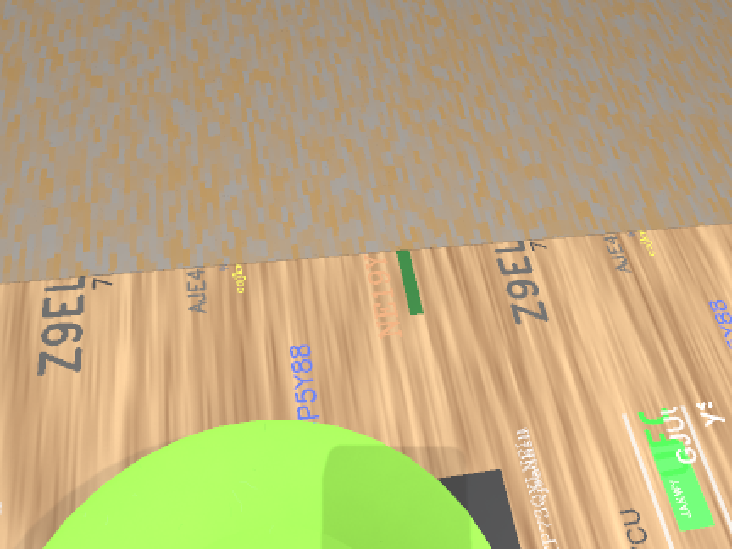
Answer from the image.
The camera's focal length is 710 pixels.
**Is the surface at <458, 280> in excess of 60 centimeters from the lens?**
no

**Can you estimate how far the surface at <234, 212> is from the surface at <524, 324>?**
110.2 centimeters

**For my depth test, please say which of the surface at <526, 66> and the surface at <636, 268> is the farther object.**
the surface at <526, 66>

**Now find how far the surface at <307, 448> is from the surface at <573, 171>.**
134.6 centimeters

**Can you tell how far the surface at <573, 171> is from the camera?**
151.4 centimeters

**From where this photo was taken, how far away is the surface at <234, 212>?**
138.8 centimeters

